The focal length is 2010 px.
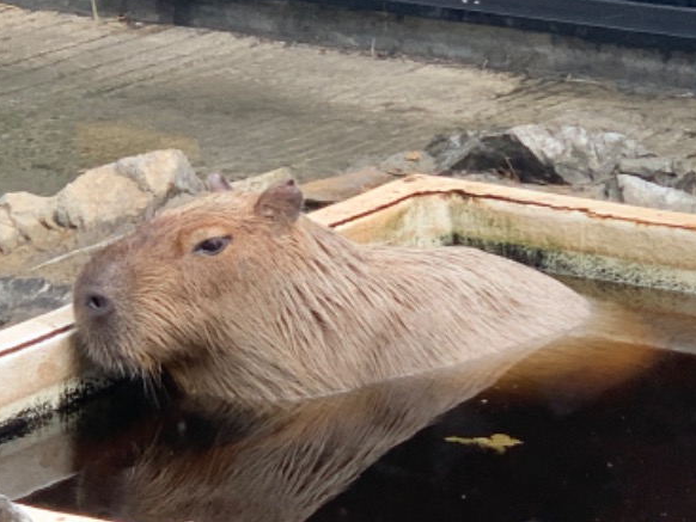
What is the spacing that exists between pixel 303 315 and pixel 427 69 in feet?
13.2

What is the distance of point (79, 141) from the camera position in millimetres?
7982

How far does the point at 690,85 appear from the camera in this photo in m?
8.22

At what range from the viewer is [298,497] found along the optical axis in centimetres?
434

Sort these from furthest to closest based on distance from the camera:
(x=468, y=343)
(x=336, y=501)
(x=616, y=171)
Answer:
(x=616, y=171), (x=468, y=343), (x=336, y=501)

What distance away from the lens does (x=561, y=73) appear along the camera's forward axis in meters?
8.57

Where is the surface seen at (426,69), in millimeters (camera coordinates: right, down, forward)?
(342, -835, 8794)

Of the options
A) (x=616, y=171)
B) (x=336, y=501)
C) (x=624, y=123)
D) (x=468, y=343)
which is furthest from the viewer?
(x=624, y=123)

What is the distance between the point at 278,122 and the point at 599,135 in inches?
69.9

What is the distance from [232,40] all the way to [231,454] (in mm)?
4994

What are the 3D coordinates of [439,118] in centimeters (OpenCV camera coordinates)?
(36, -57, 803)

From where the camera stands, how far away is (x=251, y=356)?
4914 millimetres

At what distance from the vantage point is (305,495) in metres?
4.36

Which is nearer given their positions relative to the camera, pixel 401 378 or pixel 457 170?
pixel 401 378

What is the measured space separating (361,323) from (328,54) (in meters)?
4.29

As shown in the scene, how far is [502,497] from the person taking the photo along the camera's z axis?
427 cm

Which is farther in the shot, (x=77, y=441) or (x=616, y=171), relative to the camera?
(x=616, y=171)

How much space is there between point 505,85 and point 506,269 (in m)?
3.24

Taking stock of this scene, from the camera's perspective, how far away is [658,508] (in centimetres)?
419

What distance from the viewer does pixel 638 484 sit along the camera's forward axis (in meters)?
4.34

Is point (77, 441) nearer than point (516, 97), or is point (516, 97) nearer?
point (77, 441)

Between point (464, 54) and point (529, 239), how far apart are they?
3192 mm

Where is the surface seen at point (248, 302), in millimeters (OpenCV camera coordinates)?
(-243, 102, 4897)
